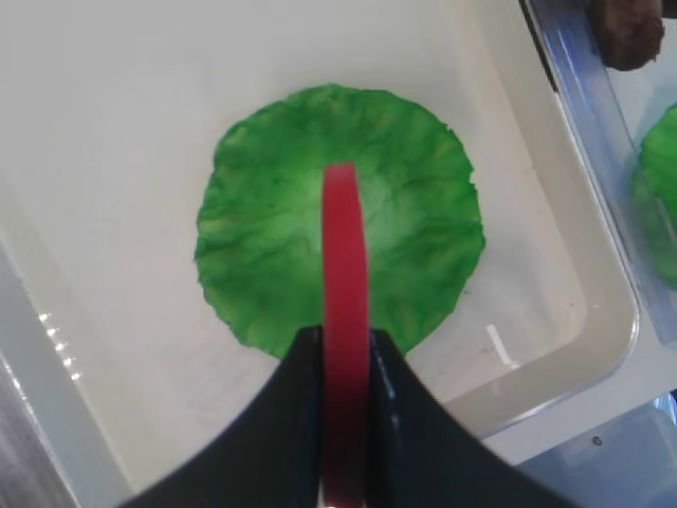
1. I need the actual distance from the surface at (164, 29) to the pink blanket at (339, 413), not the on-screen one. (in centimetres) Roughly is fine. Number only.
not in the image
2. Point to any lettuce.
(264, 243)
